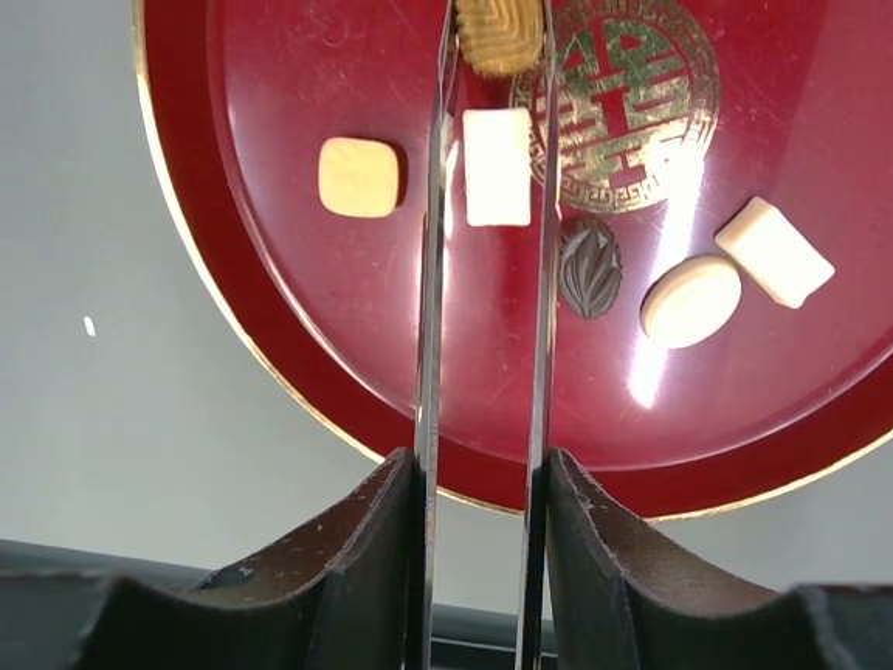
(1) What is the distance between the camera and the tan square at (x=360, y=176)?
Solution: 209 millimeters
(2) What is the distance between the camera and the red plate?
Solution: 238 millimeters
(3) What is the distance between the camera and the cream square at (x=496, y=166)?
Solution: 200 millimeters
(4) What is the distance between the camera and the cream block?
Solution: 206 millimeters
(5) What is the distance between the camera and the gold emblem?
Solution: 204 millimeters
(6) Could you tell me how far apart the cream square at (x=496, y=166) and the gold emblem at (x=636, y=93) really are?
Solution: 54 millimeters
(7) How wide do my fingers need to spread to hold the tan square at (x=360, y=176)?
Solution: 29 millimeters
